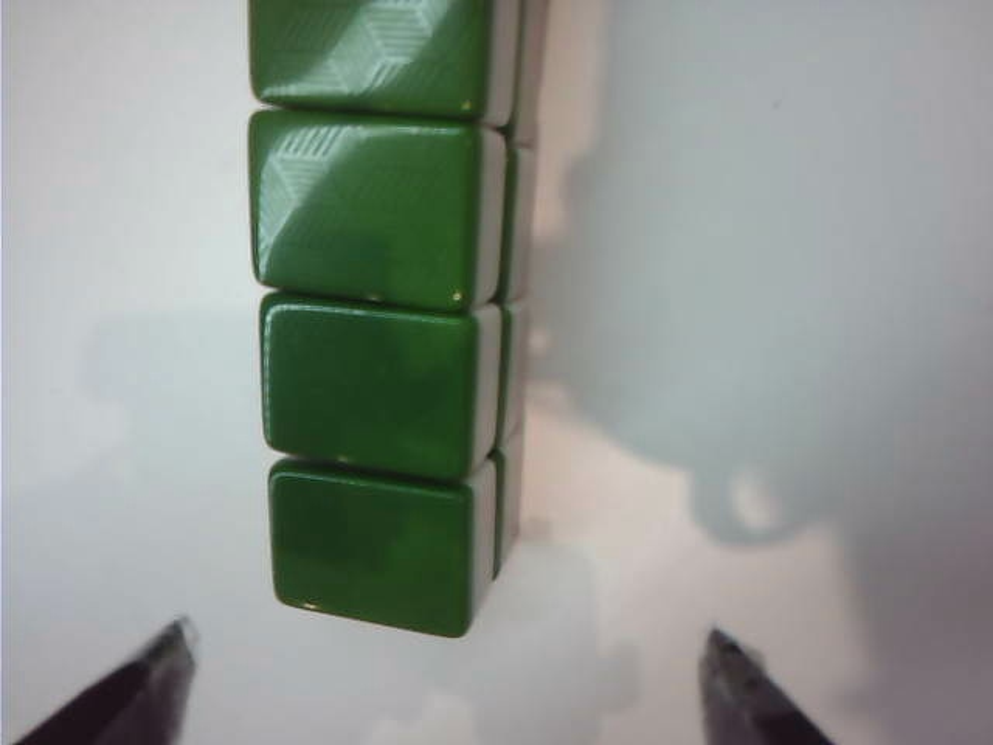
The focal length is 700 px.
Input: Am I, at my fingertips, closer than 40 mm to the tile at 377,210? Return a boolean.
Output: False
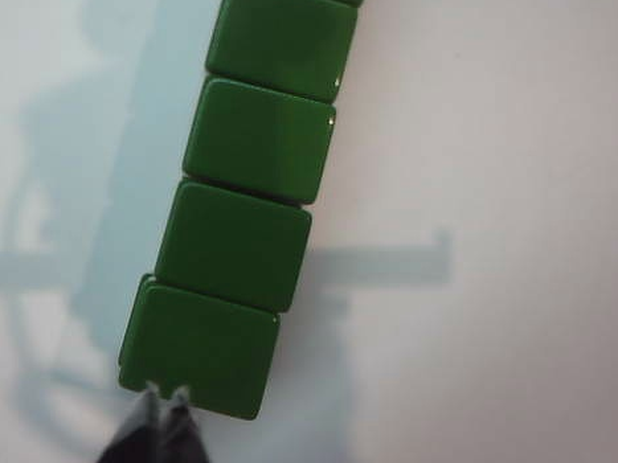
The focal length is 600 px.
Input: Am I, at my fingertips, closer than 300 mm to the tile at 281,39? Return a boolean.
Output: True
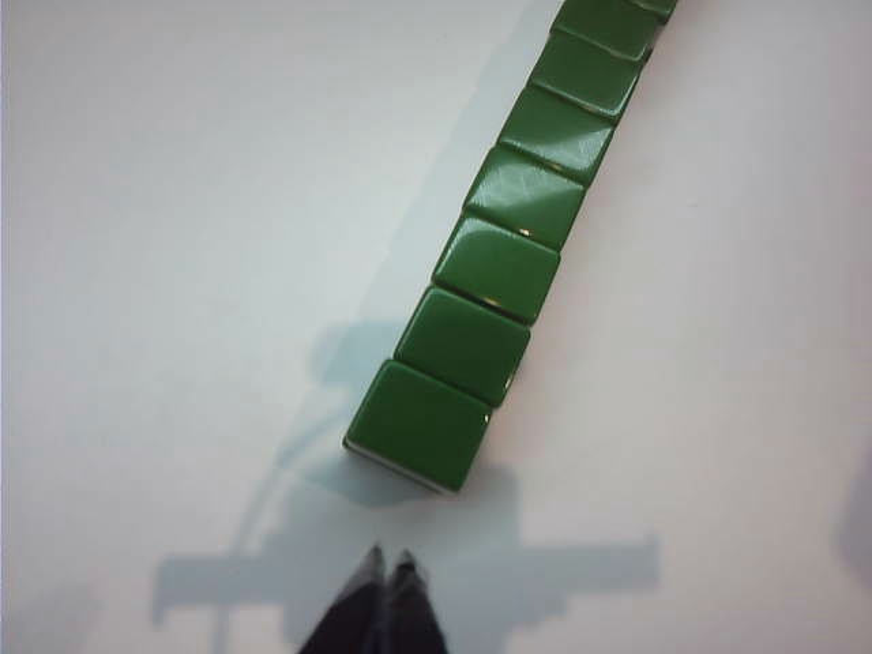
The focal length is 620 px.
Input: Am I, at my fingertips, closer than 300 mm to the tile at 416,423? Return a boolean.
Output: True
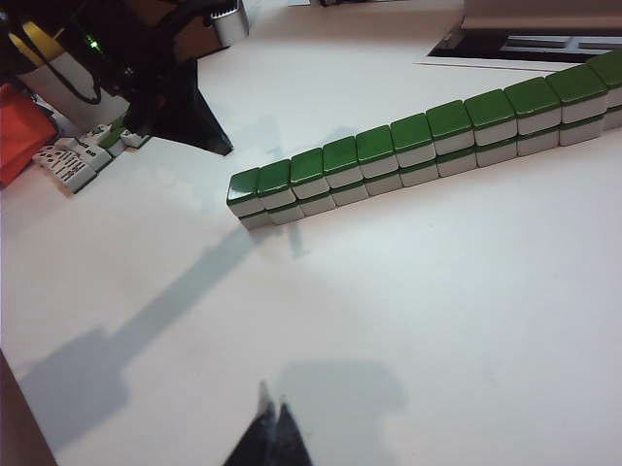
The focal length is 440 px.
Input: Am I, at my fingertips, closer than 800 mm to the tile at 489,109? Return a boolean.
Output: True
